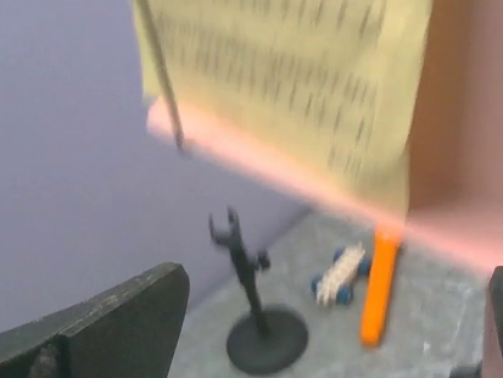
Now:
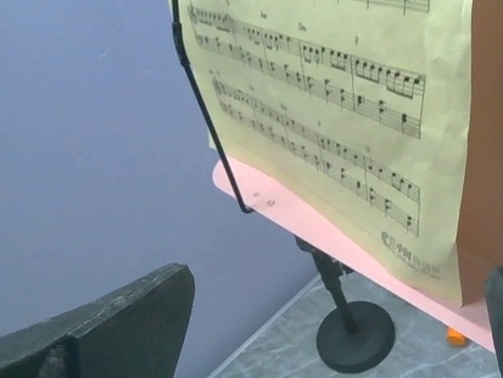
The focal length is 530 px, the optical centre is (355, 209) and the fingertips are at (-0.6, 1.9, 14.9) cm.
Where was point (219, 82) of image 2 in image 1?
[166, 17]
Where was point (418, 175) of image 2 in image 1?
[375, 74]
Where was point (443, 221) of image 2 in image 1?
[396, 124]
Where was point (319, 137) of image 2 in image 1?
[272, 56]
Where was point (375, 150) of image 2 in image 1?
[332, 57]
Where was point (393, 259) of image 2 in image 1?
[341, 174]
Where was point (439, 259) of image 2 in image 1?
[388, 165]
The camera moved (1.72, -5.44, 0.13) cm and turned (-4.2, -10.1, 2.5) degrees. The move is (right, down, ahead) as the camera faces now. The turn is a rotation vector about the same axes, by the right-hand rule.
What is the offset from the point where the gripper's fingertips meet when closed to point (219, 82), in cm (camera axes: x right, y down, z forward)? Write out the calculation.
In image 1: (166, 17)
Lens distortion: small
With the camera's turn undone = (166, 17) rotated by (4.2, 10.1, -2.5) degrees = (254, -12)
Shift in y = -12 - 82 = -94 px
Pixels from centre = -12 - 209 = -221 px
Depth = (focal length * move down - pixels from centre * move ahead) / shift = (530 * (-5.44) - (-221) * 0.13) / (-94) = (-2883.2 - (-28.73)) / (-94) = -2854.47 / (-94) = 30.4 cm
Right of the camera = (x - centre x) * depth / focal length = (219 - 355) * 30.4 / 530 = -7.8 cm
Down from the camera = (y - centre y) * depth / focal length = (82 - 209) * 30.4 / 530 = -7.3 cm
From the fingertips = (right, down, depth) - fingertips = (-7.8, -7.3, 30.4) - (-0.6, 1.9, 14.9) = (-7.2, -9.2, 15.5) cm
Between the fingers? no
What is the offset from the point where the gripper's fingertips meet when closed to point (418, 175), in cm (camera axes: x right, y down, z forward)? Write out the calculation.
In image 1: (375, 74)
Lens distortion: small
With the camera's turn undone = (375, 74) rotated by (4.2, 10.1, -2.5) degrees = (465, 25)
Shift in y = 25 - 175 = -150 px
Pixels from centre = 25 - 209 = -184 px
Depth = (focal length * move down - pixels from centre * move ahead) / shift = (530 * (-5.44) - (-184) * 0.13) / (-150) = (-2883.2 - (-23.92)) / (-150) = -2859.28 / (-150) = 19.1 cm
Right of the camera = (x - centre x) * depth / focal length = (418 - 355) * 19.1 / 530 = 2.3 cm
Down from the camera = (y - centre y) * depth / focal length = (175 - 209) * 19.1 / 530 = -1.2 cm
From the fingertips = (right, down, depth) - fingertips = (2.3, -1.2, 19.1) - (-0.6, 1.9, 14.9) = (2.9, -3.1, 4.2) cm
Between the fingers? no
